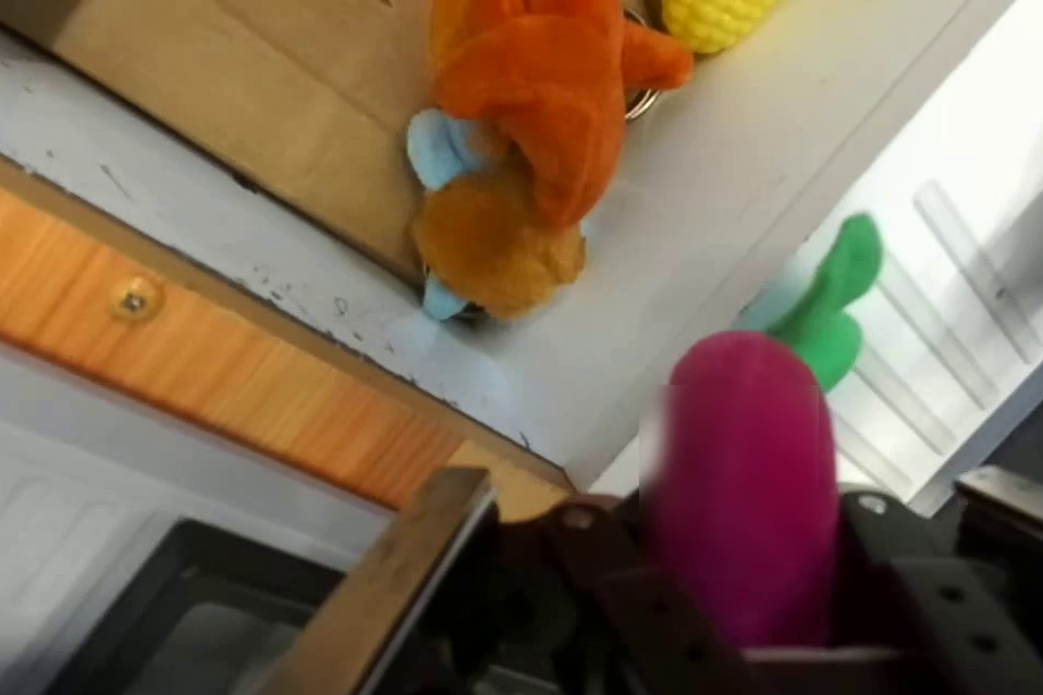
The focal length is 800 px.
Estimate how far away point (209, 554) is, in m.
0.131
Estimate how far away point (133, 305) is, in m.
0.125
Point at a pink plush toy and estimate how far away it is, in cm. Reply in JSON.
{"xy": [748, 468], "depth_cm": 12.4}
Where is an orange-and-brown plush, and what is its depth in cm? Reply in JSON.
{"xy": [557, 98], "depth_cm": 17.5}
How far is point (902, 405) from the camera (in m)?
0.225
